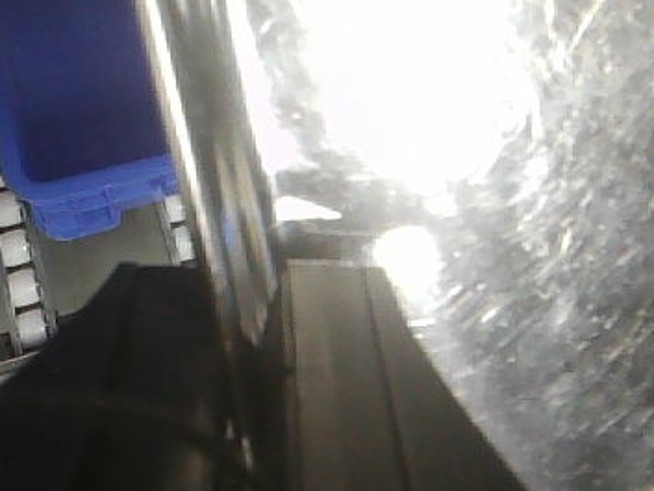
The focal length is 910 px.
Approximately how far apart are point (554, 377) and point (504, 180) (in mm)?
35

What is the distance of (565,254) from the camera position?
0.152 meters

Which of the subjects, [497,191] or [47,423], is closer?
[47,423]

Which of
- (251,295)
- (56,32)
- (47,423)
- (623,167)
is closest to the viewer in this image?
(47,423)

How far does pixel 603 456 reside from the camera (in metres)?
0.166

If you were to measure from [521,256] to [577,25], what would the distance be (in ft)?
0.122

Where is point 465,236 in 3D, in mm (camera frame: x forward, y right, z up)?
(145, 21, 2)

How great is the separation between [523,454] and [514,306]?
2.6cm

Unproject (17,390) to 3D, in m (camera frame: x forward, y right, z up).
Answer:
(0.083, -0.028, -0.013)

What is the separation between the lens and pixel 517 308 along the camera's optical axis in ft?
0.500

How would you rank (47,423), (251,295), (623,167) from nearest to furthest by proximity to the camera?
1. (47,423)
2. (251,295)
3. (623,167)

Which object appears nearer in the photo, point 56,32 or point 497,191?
point 497,191

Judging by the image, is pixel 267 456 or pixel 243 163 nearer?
pixel 267 456

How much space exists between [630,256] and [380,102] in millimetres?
52

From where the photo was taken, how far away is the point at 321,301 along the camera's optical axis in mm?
109

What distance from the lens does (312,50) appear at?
5.03 inches

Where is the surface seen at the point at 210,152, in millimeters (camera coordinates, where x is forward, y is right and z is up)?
(120, -15, 12)

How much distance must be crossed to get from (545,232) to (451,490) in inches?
3.07

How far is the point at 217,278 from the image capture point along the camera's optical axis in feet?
0.372

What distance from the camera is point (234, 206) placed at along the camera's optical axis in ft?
0.394

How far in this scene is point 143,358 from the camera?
0.098m

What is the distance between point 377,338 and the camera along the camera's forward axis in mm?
102
